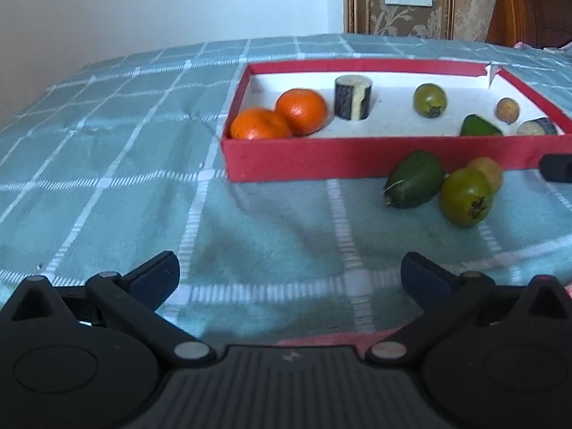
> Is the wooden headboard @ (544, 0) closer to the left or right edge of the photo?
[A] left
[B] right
[B] right
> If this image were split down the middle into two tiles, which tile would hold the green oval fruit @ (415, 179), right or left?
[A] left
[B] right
[B] right
